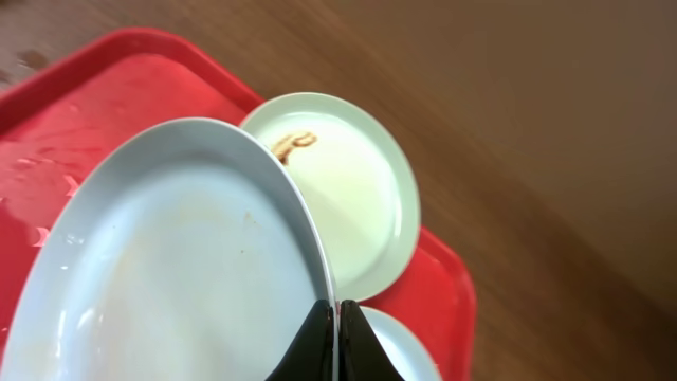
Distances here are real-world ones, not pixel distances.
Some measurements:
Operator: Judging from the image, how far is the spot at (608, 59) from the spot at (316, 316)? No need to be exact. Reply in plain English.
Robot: approx 48 cm
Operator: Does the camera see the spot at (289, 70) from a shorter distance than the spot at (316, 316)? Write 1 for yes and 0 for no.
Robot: 0
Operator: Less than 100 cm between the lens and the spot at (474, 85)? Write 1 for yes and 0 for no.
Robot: 1
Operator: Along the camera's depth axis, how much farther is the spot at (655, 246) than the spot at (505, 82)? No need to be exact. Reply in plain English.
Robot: Depth difference is 11 cm.
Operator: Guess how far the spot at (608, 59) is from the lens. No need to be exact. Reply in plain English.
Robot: Looks like 39 cm.
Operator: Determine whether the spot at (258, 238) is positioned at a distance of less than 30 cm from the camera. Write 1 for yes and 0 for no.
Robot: 1
